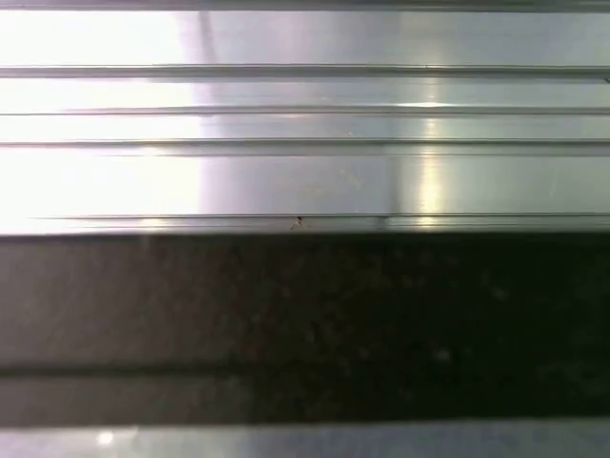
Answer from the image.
Looking at the spot at pixel (x=381, y=413) and the spot at pixel (x=443, y=181), what sits nearer the lens is the spot at pixel (x=381, y=413).
The spot at pixel (x=245, y=355) is at a depth of 171 mm.
The slatted aluminium table at (x=305, y=124) appears at a camera distance of 197 mm.
